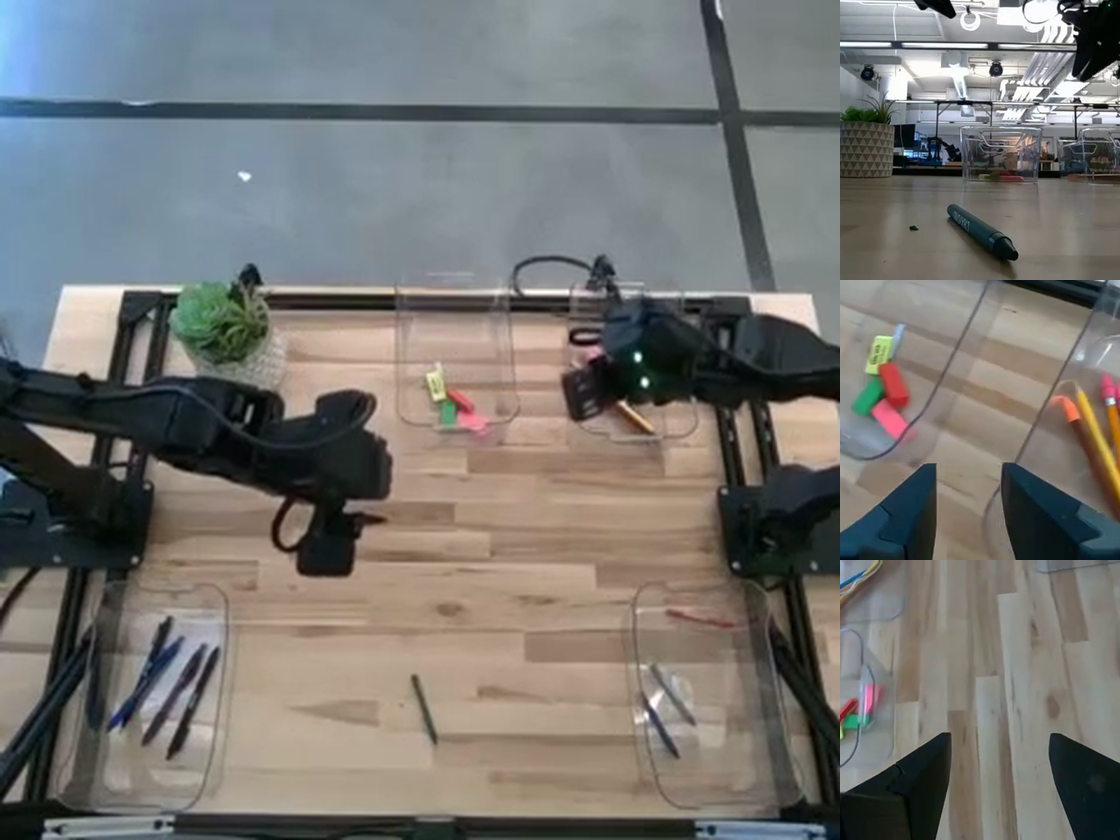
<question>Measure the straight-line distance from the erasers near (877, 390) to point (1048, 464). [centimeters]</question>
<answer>It comes to 19.4 centimeters.</answer>
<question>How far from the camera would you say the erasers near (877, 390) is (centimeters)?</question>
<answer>Around 34.9 centimeters.</answer>
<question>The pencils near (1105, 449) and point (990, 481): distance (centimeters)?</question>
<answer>10.9 centimeters</answer>
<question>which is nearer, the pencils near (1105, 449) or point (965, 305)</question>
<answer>The nearer one is the pencils near (1105, 449).</answer>
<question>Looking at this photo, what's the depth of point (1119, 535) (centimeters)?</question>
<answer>The camera is 6.5 centimeters from point (1119, 535).</answer>
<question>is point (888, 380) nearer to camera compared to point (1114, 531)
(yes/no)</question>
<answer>No</answer>
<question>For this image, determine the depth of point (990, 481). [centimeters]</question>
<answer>Roughly 32.6 centimeters from the viewpoint.</answer>
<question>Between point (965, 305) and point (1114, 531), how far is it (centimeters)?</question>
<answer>Best guess: 35.6 centimeters.</answer>
